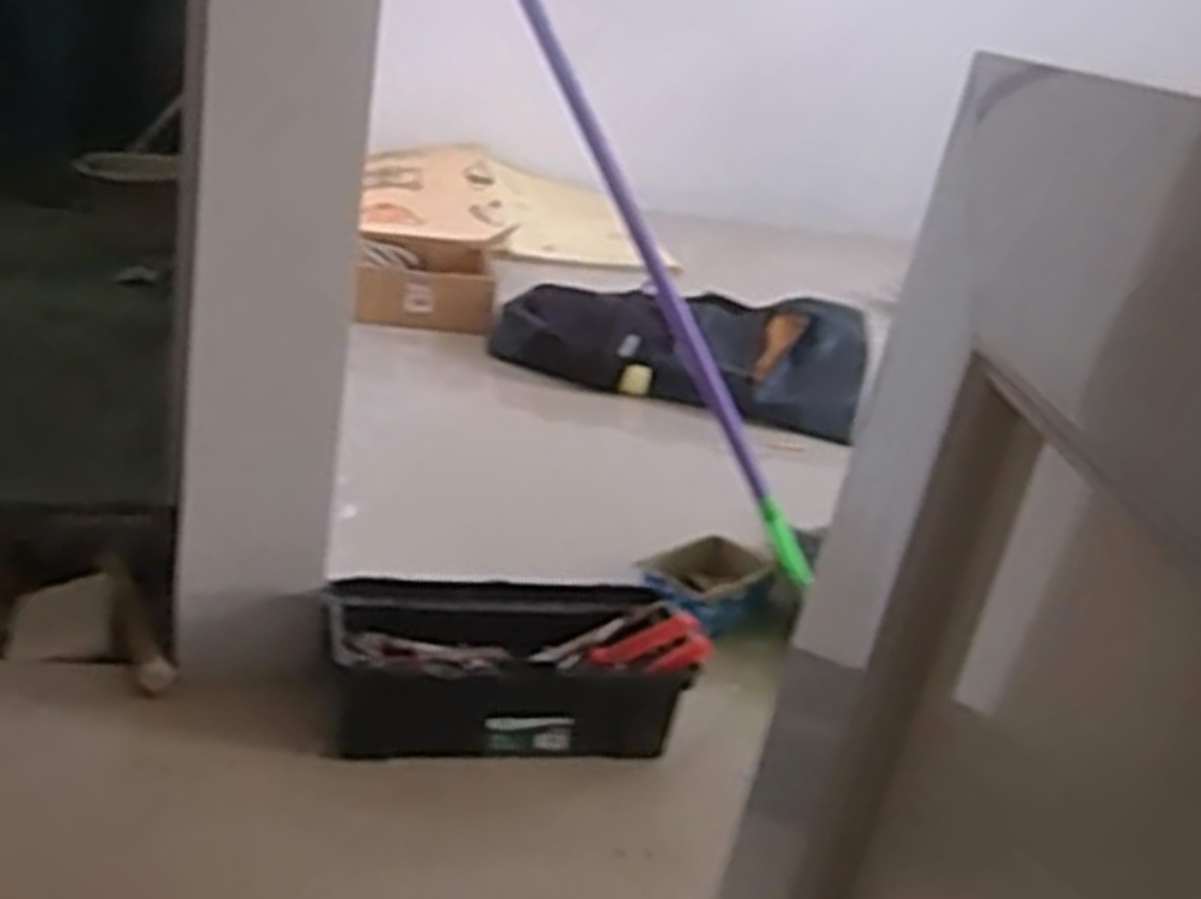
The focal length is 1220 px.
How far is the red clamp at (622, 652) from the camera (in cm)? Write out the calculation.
Edge pixels: (529, 661), (708, 636)
Actual span ≈ 15.0 cm
Apparent span = √((708 − 529)² + (661 − 636)²) = 181 px
Distance from the camera = focal length × actual span / apparent span = 1220 × 15.0 / 181 = 101.1 cm
